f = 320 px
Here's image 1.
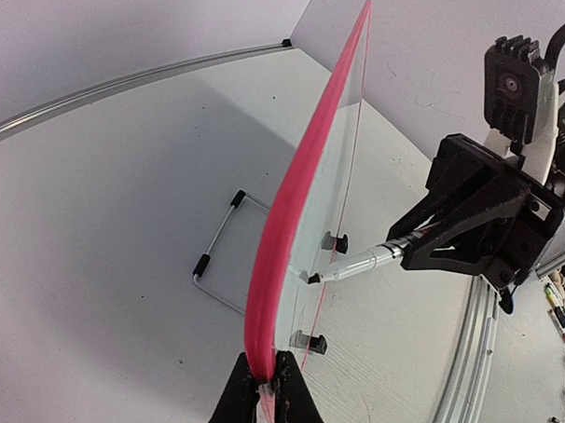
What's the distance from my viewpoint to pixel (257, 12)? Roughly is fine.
Maybe 0.65 m.
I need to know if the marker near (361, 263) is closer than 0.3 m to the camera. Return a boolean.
true
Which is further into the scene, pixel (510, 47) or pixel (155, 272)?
That's pixel (155, 272).
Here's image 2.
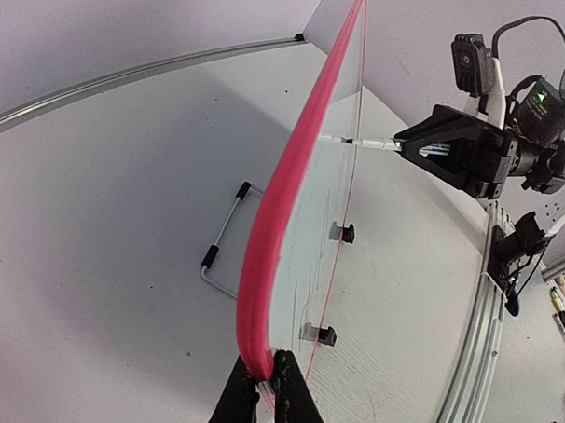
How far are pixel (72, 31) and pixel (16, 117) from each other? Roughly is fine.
Close to 0.15 m.
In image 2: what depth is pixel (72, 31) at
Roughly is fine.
0.33 m.
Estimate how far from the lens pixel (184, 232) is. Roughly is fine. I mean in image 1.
Around 0.37 m.
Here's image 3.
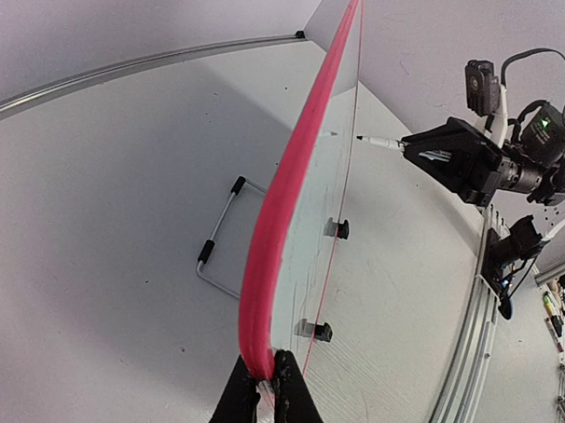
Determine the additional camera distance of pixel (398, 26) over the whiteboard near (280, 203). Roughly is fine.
Around 0.65 m deeper.
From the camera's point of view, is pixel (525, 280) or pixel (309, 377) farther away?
Pixel (525, 280) is the more distant one.
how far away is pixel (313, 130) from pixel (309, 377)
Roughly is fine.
My estimate is 0.33 m.
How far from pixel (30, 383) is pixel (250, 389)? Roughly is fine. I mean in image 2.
About 0.28 m apart.
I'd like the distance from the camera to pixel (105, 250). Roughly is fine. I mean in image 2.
Its depth is about 0.30 m.
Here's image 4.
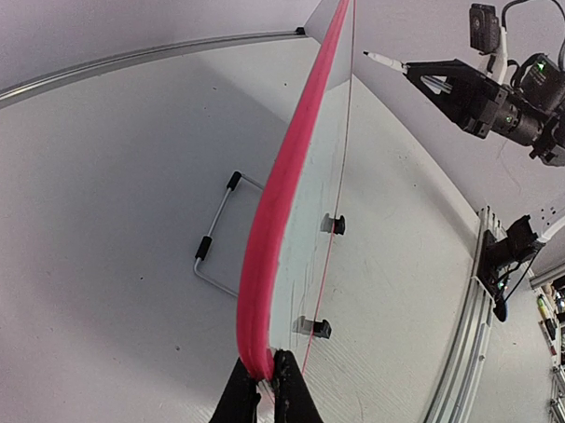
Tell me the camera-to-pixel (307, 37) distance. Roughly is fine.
I'd estimate 0.85 m.
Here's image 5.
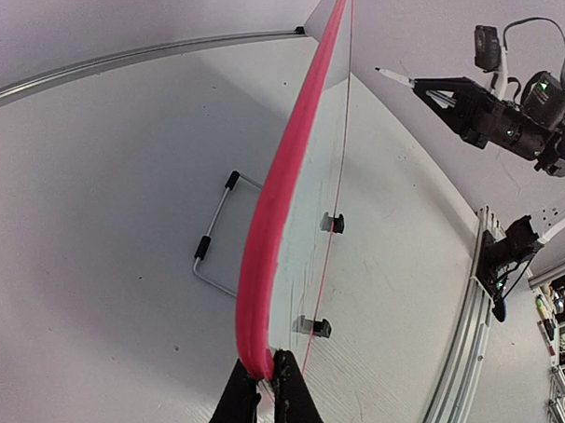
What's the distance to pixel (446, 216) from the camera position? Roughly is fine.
I'd estimate 0.67 m.
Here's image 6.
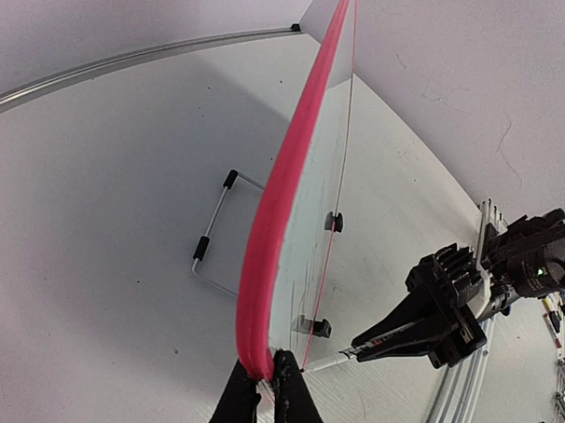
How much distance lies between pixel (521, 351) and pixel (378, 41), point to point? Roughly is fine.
Best guess: 0.85 m.
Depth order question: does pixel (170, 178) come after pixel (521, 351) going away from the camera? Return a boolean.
false
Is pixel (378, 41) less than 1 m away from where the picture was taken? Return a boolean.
true
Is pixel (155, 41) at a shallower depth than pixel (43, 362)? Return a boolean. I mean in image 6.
false
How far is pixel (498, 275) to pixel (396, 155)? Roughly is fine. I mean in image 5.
Straight line: 0.38 m.
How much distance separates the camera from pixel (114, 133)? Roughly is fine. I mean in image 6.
It's roughly 0.36 m from the lens.
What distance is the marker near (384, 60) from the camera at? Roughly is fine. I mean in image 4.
0.31 m from the camera.
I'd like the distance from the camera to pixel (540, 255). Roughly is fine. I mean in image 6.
0.21 m, roughly.
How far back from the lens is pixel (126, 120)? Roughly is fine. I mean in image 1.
Maybe 0.42 m.
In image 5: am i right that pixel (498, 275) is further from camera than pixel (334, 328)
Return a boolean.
true
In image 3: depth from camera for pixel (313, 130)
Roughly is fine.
I'd estimate 0.08 m.
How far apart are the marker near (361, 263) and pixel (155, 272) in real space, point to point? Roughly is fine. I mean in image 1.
About 0.26 m apart.
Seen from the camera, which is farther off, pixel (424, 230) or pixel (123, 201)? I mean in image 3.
That would be pixel (424, 230).
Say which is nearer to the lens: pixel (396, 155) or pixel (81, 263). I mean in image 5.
Pixel (81, 263) is nearer the lens.
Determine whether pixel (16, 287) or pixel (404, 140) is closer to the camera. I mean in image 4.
That's pixel (16, 287).
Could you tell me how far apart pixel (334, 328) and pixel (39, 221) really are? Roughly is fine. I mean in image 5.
Close to 0.36 m.
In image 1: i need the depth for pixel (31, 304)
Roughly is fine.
0.24 m, roughly.
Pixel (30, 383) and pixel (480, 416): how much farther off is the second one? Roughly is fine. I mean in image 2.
0.17 m.
